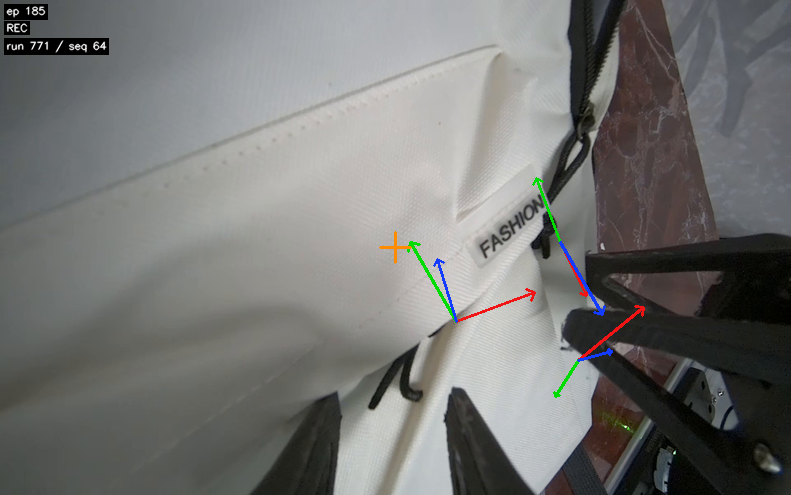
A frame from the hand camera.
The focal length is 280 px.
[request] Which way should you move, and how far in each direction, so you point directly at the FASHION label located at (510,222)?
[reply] 1.9 inches right and 1.8 inches up to line up with the FASHION label located at (510,222).
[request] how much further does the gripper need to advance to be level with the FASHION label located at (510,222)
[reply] 1.7 inches more.
